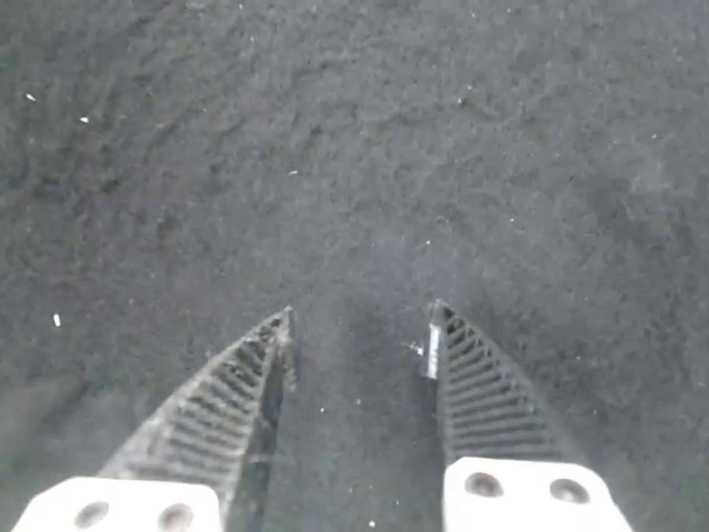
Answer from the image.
- From this vantage point, how far off is point (x=660, y=318) (mm)? A rough figure will do. Reply in plain English.
- I'd say 147 millimeters.
- How far away does point (x=357, y=356) sit from the point where this was shot (mm)? A rough figure will do. Reply in plain English.
- 144 millimeters.
- Please tell me the depth of point (x=346, y=187) as seen from the camera. I need it in mm. A rough figure will do. Reply in plain English.
- It's roughly 143 millimeters from the lens.
